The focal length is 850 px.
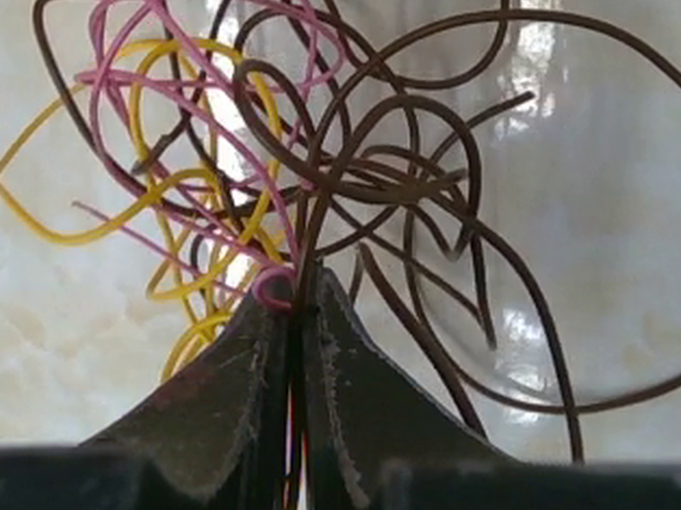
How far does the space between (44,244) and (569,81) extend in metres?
0.147

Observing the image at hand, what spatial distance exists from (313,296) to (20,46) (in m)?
0.139

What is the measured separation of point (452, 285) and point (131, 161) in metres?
0.086

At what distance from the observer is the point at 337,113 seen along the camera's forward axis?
0.175m

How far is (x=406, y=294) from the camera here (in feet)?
0.634

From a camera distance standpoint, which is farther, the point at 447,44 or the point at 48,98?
the point at 48,98

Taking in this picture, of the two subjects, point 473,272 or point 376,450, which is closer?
point 376,450

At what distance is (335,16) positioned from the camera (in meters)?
0.183

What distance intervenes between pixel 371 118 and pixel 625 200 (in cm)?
5.3

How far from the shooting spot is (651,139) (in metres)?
0.165

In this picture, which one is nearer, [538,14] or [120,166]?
[538,14]

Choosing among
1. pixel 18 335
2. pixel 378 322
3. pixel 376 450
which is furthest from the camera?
pixel 18 335

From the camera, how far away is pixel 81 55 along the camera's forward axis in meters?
0.213

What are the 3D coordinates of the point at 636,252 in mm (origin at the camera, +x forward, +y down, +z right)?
(172, -1, 59)

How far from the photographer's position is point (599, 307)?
0.178 m

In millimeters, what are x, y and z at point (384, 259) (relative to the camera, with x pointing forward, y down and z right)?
(193, 1, 10)

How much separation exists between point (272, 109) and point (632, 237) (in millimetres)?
77

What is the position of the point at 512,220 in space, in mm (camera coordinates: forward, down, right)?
(180, -8, 36)

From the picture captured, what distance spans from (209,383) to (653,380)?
115 mm

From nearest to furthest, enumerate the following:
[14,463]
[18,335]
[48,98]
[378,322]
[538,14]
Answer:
[14,463] → [538,14] → [378,322] → [48,98] → [18,335]

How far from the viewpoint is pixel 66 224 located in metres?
0.229

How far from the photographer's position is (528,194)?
0.177 metres

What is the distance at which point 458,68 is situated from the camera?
6.93 inches
